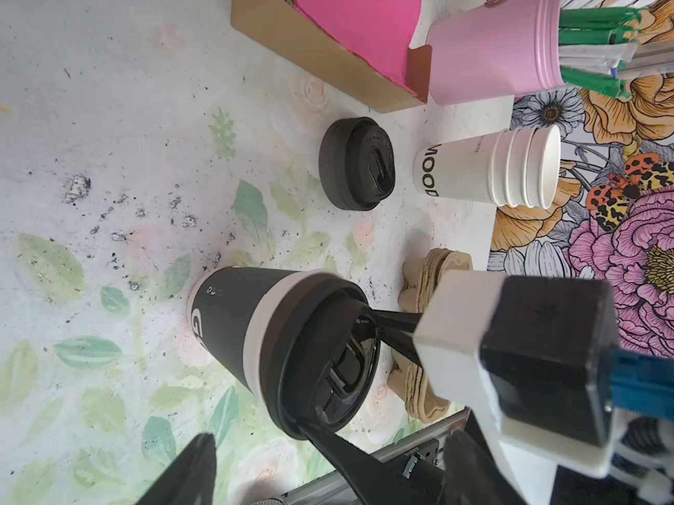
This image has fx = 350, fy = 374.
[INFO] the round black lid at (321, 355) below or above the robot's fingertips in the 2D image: above
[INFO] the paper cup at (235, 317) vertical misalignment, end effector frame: down: 36 millimetres
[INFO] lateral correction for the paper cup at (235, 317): left
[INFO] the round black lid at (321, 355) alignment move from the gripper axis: left: 7 millimetres, then down: 33 millimetres
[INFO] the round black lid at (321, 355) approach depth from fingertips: 74 millimetres
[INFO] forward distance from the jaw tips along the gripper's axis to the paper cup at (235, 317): 109 millimetres
